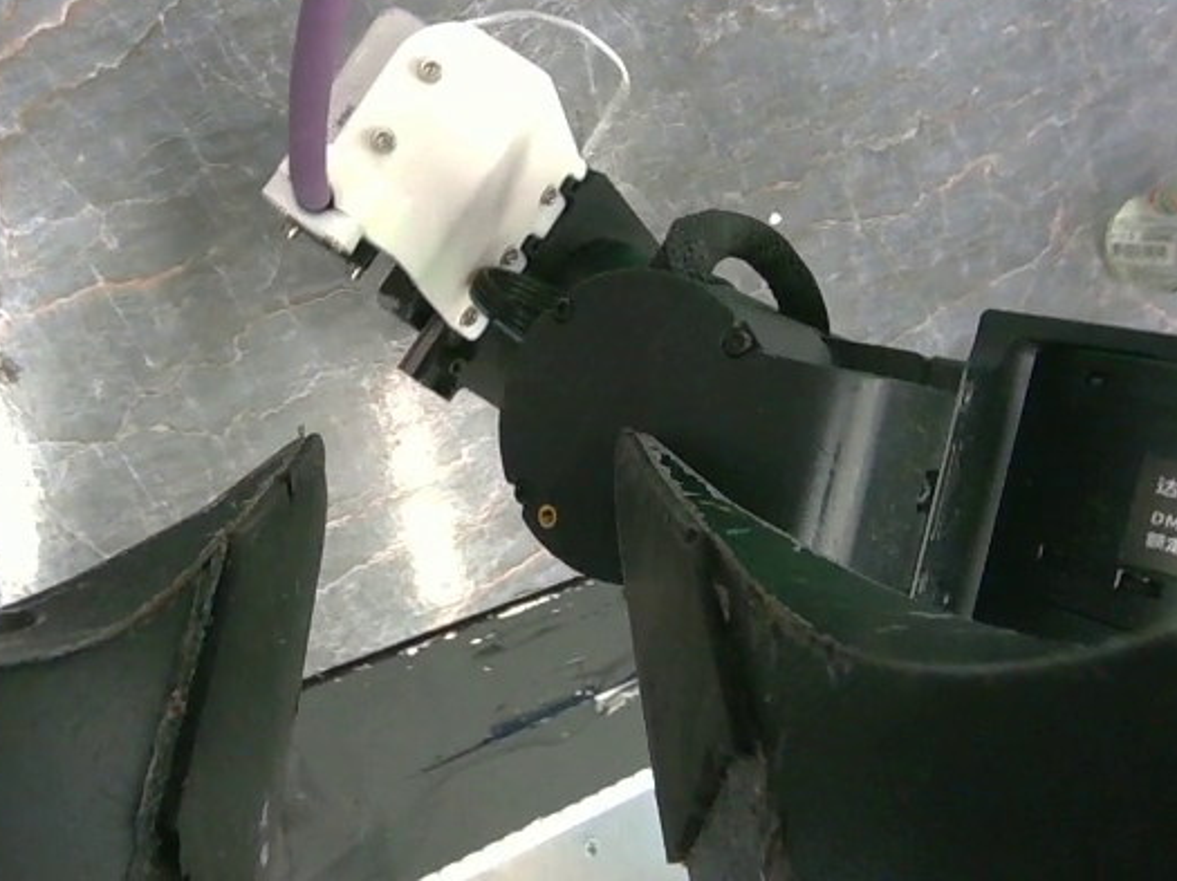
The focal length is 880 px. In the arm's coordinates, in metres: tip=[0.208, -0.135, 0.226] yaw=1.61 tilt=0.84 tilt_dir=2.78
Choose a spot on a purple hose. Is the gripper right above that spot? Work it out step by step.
Purple hose: at (312, 146)
Going straight down, the gripper lands at: (256, 339)
Error right in the image ≈ -0.015 m (as if seen from straight overhead; perspective puts the point's pixel right of the landing spot)
Error up in the image ≈ 0.057 m
Image right, in the arm's axes = (cos(yaw), sin(yaw)) = (cos(1.61), sin(1.61)) = (-0.039, 0.999)
Image up, in the arm's axes = (-sin(yaw), cos(yaw)) = (-0.999, -0.039)
Move = error right × image right + error up × image up = -0.015 × (-0.039, 0.999) + 0.057 × (-0.999, -0.039) = (-0.056, -0.017) m
New position = tip + move = (0.208, -0.135) + (-0.056, -0.017) = (0.152, -0.152) m
Length of the move = √((-0.056)² + (-0.017)²) = 0.059 m
Lined up (within 0.02 m)? 0.059 ≥ 0.02, so no
